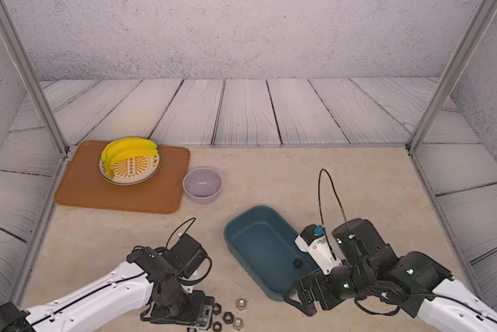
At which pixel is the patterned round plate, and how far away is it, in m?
(138, 169), 1.160 m
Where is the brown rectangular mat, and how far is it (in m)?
(83, 186), 1.130 m
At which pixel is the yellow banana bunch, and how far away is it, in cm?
(123, 148), 115.8 cm
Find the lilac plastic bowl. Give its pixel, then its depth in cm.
(203, 185), 109.0 cm
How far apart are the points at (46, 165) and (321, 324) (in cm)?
96.6
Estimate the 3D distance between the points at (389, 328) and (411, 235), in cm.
28.3
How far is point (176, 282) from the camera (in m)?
0.63
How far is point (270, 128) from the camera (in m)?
1.22
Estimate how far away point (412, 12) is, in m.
0.93
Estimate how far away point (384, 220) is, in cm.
104.7
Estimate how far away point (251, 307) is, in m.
0.89
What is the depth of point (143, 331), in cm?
85.5
